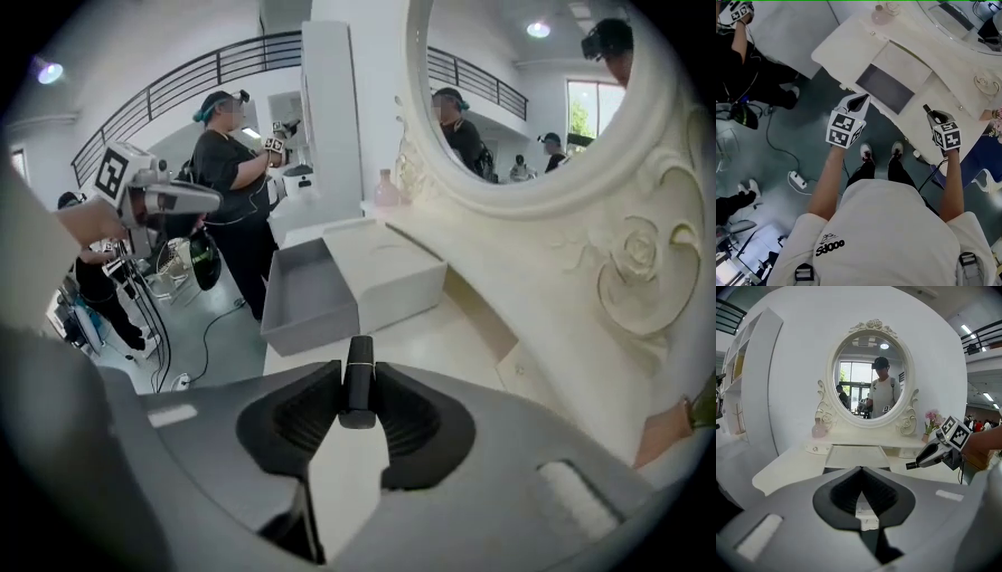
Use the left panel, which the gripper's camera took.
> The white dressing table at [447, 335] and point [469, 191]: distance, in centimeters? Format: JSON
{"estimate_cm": 26.0}
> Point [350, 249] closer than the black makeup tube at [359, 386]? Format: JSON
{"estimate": false}
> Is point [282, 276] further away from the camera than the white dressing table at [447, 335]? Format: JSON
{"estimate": true}
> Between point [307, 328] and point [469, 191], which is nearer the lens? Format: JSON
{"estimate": "point [307, 328]"}
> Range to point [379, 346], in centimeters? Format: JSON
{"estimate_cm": 22.8}
